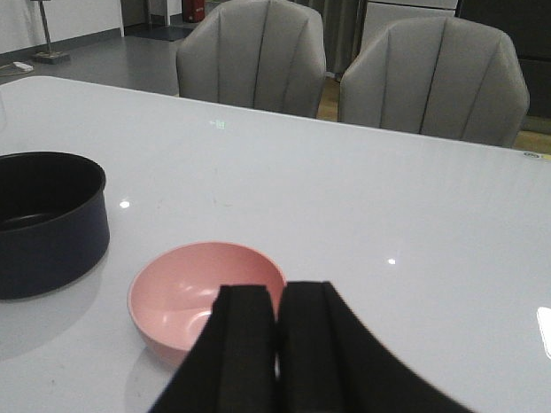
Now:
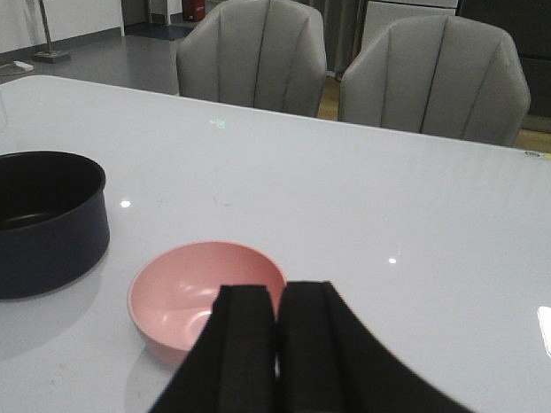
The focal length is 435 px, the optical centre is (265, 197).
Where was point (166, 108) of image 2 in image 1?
[165, 109]
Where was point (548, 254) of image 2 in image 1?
[547, 255]
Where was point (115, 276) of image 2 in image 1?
[115, 276]
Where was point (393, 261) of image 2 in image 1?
[392, 261]
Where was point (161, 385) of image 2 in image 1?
[161, 385]
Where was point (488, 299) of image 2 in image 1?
[487, 299]
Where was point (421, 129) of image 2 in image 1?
[420, 130]
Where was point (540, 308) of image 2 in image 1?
[540, 309]
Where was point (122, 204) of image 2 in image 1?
[122, 204]
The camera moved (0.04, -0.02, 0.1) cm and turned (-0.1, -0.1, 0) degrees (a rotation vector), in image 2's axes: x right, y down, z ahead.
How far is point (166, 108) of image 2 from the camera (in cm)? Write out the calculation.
Same point in image 1: (165, 109)
Lens distortion: small
With the camera's turn undone = (165, 109) rotated by (0.1, 0.1, 0) degrees = (166, 108)
Shift in x = 166 − 166 = 0 px, too small to triangulate
Depth ≈ 92.2 cm
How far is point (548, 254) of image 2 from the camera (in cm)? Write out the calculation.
Same point in image 1: (547, 255)
Lens distortion: small
With the camera's turn undone = (547, 255) rotated by (0.1, 0.1, 0) degrees = (548, 254)
Shift in x = 548 − 548 = 0 px, too small to triangulate
Depth ≈ 53.8 cm
